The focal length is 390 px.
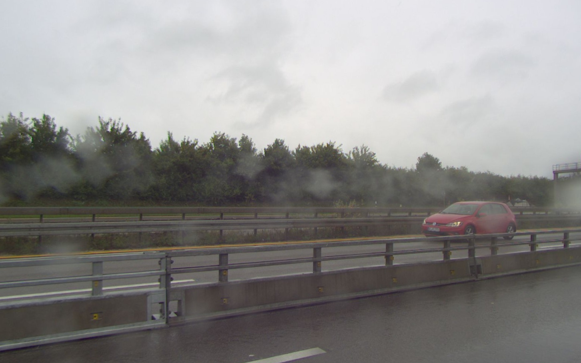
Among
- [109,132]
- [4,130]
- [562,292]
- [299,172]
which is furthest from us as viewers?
[299,172]

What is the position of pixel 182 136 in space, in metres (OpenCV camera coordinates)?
(-10.80, -4.28, 38.94)

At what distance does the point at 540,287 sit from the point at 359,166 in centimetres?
4314

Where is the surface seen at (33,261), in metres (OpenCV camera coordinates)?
(-5.66, 1.69, 8.36)

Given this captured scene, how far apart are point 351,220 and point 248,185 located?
1029 inches

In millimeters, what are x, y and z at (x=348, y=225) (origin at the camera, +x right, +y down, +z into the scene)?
(2434, 1789, 16698)

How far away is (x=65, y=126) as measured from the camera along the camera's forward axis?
110 ft

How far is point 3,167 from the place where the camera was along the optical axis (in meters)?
31.5

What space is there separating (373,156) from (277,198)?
15500 millimetres

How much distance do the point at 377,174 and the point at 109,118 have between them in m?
33.1

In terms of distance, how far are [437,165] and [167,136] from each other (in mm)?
39887

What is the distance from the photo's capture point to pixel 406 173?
186ft

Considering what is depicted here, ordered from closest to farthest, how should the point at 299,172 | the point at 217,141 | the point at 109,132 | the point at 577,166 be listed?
the point at 109,132 < the point at 217,141 < the point at 299,172 < the point at 577,166

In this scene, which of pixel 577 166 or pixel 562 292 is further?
pixel 577 166

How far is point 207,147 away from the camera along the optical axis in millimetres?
41355

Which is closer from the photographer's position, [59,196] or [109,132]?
[59,196]

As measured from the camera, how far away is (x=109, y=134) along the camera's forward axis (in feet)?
114

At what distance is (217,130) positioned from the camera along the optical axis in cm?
4222

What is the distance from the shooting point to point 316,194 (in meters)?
46.6

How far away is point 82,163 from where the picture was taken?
1369 inches

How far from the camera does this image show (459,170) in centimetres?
6262

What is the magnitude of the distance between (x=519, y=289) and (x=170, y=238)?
31.0 feet

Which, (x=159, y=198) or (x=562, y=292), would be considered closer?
(x=562, y=292)
